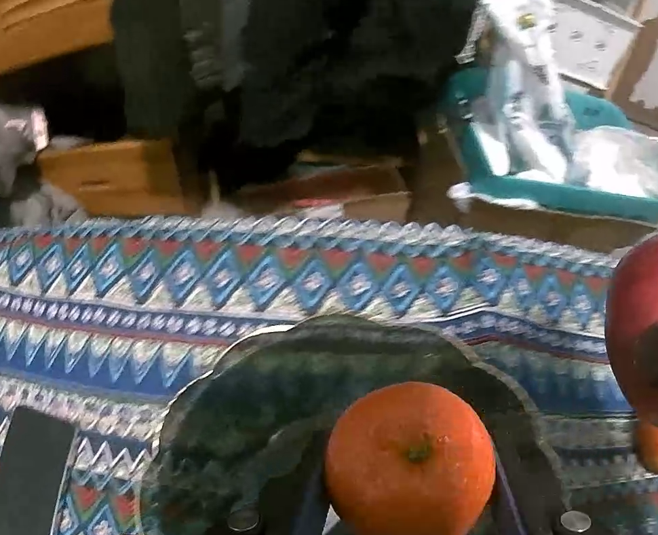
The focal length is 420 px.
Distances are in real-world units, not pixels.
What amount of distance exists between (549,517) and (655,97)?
203.1cm

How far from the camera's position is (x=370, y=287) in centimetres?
33.1

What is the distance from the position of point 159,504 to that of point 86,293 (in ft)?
0.609

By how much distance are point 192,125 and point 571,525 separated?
2.632ft

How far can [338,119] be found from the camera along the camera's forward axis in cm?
64.3

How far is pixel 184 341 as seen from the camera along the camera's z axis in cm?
30.8

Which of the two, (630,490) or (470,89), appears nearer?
(630,490)

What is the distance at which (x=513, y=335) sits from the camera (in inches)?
11.25

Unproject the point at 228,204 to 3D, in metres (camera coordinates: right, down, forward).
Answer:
(-0.209, -0.133, 0.844)

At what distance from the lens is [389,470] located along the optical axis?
0.267 ft

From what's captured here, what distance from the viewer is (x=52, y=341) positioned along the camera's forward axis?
297mm

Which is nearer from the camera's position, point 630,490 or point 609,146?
point 630,490

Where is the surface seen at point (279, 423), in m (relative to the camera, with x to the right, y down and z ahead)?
(-0.037, 0.107, 0.276)

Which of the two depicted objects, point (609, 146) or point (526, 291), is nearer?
point (526, 291)

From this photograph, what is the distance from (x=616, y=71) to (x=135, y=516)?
3.106ft

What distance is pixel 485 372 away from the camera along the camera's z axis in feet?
0.747

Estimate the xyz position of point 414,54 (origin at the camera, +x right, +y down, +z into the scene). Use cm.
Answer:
(10.2, -29.5, 51.0)

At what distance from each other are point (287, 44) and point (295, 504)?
18.29 inches

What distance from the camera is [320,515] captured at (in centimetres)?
8.6

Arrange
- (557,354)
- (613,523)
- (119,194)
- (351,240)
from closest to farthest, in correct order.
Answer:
(613,523) → (557,354) → (351,240) → (119,194)

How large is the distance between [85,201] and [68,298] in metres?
0.568

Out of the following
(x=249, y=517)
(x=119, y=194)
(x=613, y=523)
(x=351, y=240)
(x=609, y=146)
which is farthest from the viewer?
(x=119, y=194)

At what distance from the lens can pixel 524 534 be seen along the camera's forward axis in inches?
2.44
